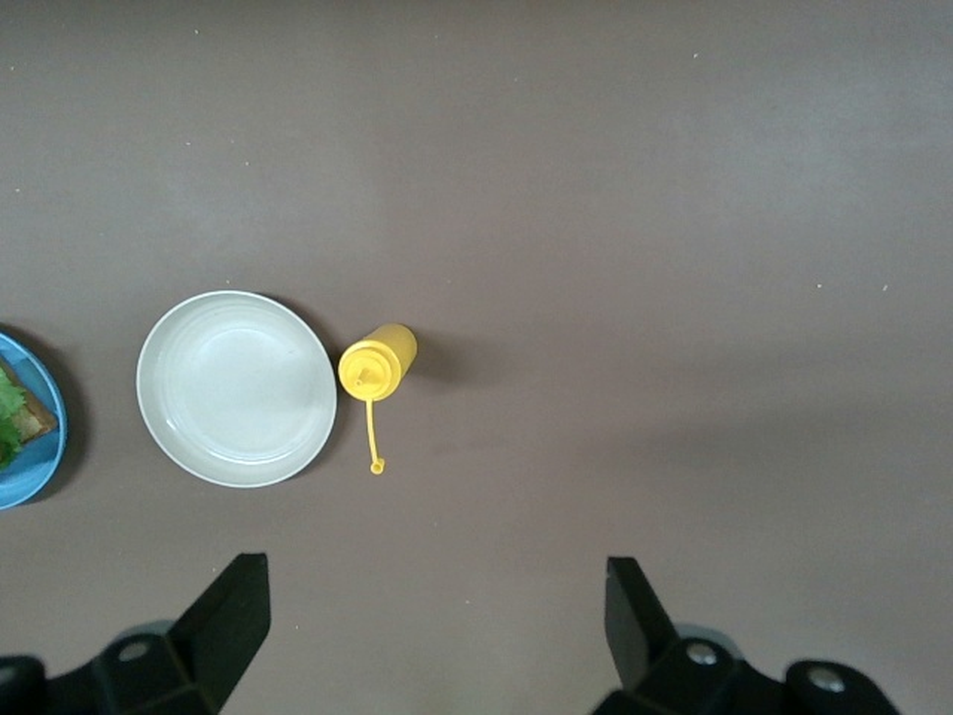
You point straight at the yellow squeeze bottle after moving 2.5 in to the left and 1.0 in up.
